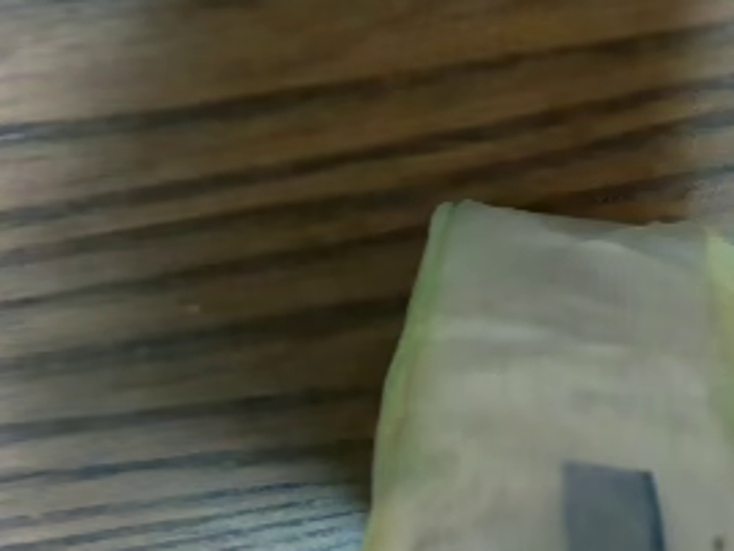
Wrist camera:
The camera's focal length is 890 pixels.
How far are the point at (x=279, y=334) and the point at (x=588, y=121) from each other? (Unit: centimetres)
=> Looks like 4 cm.
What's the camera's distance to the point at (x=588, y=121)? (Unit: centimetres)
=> The point at (x=588, y=121) sits about 8 cm away.
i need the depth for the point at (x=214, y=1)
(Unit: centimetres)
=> Around 7 cm.
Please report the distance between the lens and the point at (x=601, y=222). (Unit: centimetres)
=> Maybe 8 cm.
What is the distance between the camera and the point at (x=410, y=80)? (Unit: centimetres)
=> Somewhere near 8 cm.
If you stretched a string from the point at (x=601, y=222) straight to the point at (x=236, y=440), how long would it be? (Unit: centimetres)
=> Straight line: 4 cm.
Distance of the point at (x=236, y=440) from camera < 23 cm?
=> Yes
